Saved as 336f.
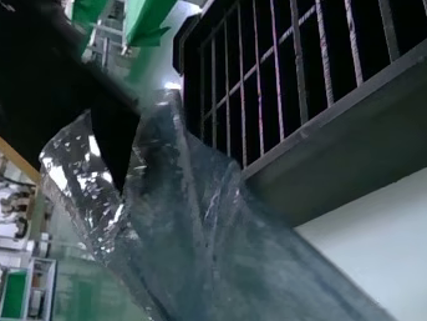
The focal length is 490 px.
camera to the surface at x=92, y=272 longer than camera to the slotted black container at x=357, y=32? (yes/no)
Yes

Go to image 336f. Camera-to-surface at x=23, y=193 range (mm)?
Approx. 4704 mm

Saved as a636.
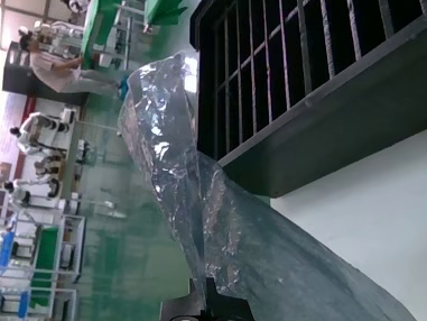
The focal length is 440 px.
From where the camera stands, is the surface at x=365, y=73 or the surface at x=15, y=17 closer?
The surface at x=365, y=73

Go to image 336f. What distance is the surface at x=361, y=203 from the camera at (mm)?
Approx. 588 mm

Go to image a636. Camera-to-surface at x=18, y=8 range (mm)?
Approx. 7538 mm

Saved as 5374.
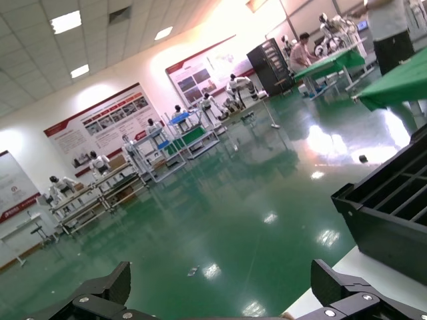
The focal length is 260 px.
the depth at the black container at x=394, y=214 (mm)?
Approx. 492 mm

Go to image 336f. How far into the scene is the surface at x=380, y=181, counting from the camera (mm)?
Approx. 550 mm

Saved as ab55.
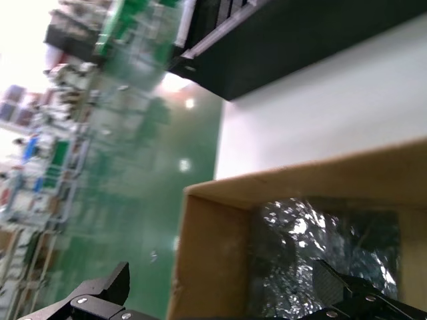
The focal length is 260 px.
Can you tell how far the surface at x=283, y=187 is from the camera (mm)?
Approx. 248 mm

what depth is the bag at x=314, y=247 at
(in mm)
Approx. 302 mm

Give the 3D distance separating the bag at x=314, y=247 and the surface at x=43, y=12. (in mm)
Approx. 7214 mm

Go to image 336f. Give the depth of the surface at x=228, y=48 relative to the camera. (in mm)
Approx. 707 mm

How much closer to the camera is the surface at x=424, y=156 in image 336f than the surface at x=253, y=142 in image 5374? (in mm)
4630 mm

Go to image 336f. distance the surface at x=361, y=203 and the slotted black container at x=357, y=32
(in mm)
Approx. 216 mm

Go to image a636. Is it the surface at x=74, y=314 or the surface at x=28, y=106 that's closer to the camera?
The surface at x=74, y=314

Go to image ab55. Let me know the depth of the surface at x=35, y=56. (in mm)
Approx. 5854 mm

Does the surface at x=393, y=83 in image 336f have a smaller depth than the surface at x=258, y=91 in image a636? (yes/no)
Yes

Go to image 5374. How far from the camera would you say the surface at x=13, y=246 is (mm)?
Approx. 6040 mm

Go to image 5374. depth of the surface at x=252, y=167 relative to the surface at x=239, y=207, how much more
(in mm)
Approx. 973 mm

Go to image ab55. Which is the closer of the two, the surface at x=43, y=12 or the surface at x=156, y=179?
The surface at x=156, y=179

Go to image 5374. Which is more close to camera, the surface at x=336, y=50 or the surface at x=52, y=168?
The surface at x=336, y=50

